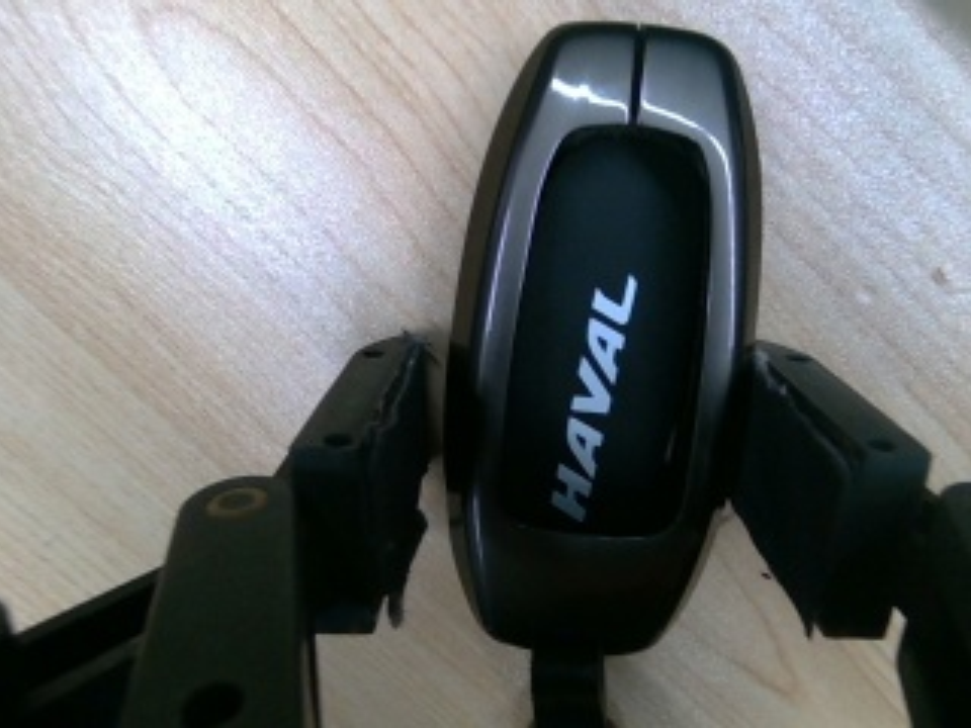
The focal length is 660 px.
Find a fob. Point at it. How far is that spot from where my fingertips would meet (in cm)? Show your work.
Where the fingertips would meet: pixel (573, 402), depth ≈ 11.2 cm
Fob: pixel (608, 274), depth ≈ 7.7 cm
Ahead = object depth − fingertip depth = 7.7 − 11.2 = -3.5 cm
Right of the fingertips ≈ 0.1 cm
Down from the fingertips ≈ -1.7 cm
Total distance = √(ahead² + right² + down²) = √((-3.5)² + 0.1² + (-1.7)²) = 3.9 cm
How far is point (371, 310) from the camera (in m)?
0.104
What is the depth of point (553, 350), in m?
0.079
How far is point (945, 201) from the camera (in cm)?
9.8
